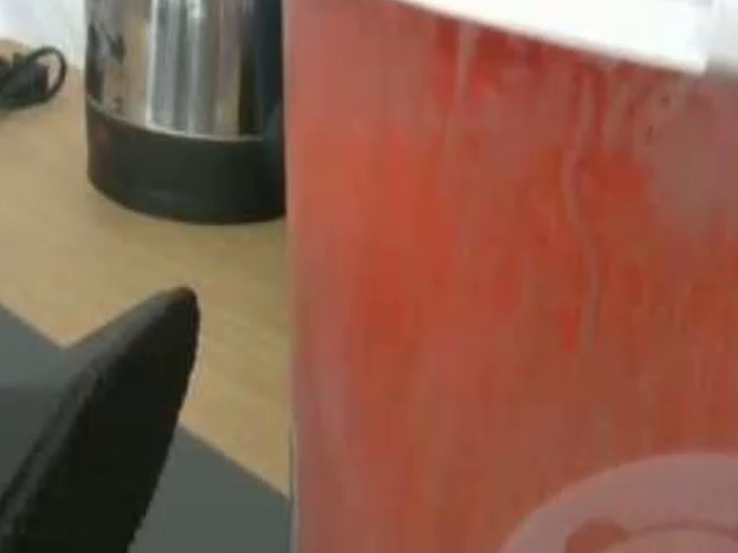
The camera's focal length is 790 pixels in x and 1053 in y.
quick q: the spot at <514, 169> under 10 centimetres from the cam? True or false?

true

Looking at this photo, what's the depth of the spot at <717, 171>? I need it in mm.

Its depth is about 60 millimetres.

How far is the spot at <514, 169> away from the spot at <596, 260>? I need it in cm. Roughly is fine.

1 centimetre

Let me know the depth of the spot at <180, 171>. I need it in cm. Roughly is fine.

I'd estimate 49 centimetres.

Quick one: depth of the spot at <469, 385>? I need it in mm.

I'd estimate 72 millimetres.

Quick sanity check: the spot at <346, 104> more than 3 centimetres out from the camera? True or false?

true

